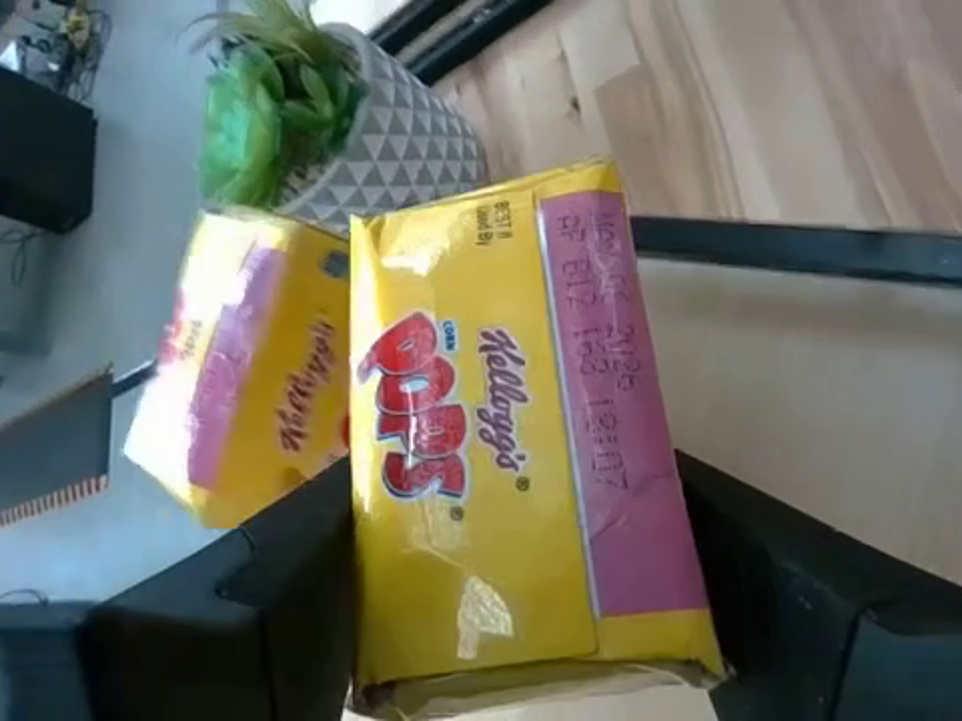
<question>Which direction and how far sideways to align the fingertips with the yellow cereal box at 235,433?</question>
<answer>6 centimeters left</answer>
<question>If we only count the gripper's forward direction, how far is the yellow cereal box at 235,433 from the fingertips?</question>
<answer>3 centimeters</answer>
